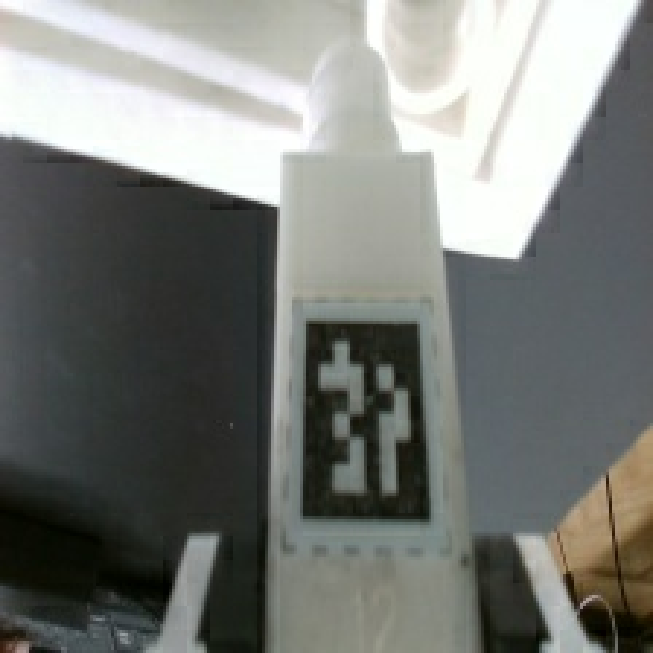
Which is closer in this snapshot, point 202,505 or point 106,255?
point 106,255

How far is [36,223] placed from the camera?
0.21 metres

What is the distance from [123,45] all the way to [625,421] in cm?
28.1

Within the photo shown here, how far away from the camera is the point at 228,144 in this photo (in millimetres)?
142

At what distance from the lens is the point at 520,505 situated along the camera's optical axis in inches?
12.98

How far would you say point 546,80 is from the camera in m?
0.13

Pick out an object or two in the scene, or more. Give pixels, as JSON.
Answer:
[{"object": "held leg", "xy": [365, 351]}]

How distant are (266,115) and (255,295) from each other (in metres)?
0.09

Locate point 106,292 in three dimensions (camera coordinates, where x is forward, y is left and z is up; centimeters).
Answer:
(23.0, 11.2, 0.8)

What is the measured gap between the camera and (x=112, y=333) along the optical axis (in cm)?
24.6

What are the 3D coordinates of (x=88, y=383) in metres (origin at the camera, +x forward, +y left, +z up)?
(0.270, 0.142, -0.020)

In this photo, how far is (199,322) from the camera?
239mm

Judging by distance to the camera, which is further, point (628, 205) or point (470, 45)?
point (628, 205)

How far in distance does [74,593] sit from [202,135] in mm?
326

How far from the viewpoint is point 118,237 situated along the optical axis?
21.1 centimetres

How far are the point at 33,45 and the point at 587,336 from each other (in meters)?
0.24

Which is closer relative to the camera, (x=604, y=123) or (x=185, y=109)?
(x=185, y=109)

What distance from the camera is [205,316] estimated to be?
23.6 centimetres
